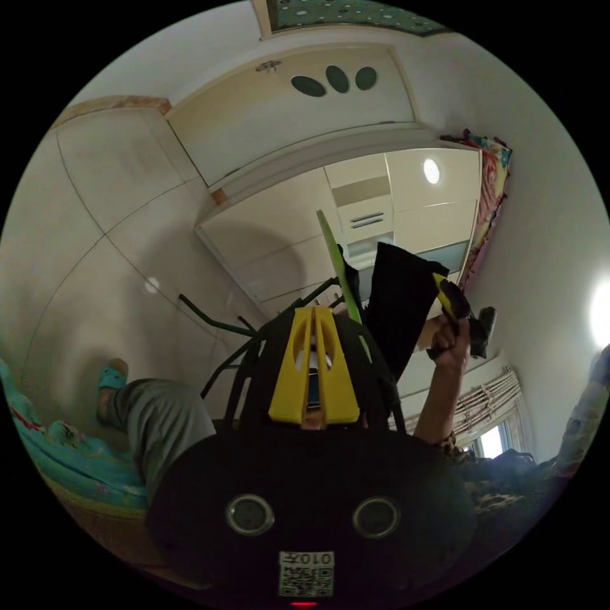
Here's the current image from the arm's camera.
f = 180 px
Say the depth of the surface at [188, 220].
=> Depth: 1.30 meters.
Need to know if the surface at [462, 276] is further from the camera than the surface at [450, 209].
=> Yep
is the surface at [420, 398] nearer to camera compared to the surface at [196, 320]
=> Nope
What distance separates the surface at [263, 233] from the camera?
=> I'd estimate 1.55 meters.
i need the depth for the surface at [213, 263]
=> It's roughly 1.61 meters from the lens.
